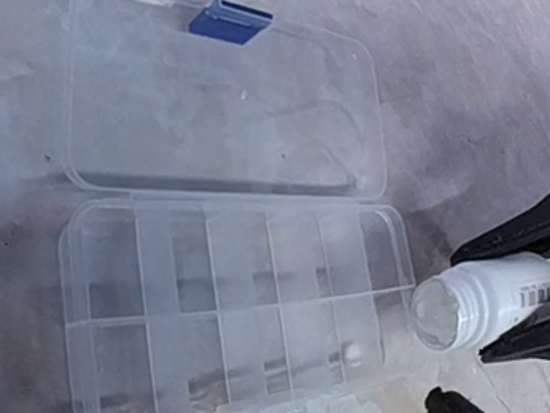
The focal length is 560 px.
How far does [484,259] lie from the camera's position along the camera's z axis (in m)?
0.200

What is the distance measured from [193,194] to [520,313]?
0.123 m

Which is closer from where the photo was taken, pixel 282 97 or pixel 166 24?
pixel 166 24

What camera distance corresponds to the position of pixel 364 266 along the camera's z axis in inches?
8.78

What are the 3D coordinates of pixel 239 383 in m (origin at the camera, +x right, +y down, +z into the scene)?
(-0.010, 0.056, 0.173)

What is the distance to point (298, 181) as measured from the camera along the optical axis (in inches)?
8.39

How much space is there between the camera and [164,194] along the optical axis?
0.176 meters

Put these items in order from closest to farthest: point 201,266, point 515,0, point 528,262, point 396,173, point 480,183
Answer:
point 201,266
point 528,262
point 396,173
point 480,183
point 515,0

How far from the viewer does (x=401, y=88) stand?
0.279 meters

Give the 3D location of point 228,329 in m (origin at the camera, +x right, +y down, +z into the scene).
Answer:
(-0.014, 0.039, 0.176)

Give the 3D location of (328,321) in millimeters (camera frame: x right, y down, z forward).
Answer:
(20, 42, 203)

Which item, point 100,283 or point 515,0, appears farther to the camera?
point 515,0

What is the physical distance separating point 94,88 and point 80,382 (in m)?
0.091

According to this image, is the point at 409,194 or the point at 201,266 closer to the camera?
the point at 201,266

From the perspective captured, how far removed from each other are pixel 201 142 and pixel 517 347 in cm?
13.4

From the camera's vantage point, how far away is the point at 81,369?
0.144 meters

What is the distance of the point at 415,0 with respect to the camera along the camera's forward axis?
321 millimetres

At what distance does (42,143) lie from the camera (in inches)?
6.07

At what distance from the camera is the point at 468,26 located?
358 mm

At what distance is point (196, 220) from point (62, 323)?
5.6 centimetres

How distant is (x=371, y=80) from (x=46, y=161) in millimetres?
164

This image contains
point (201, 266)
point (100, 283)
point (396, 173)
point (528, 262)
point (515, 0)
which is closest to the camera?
point (100, 283)

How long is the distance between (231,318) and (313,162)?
7.5 centimetres
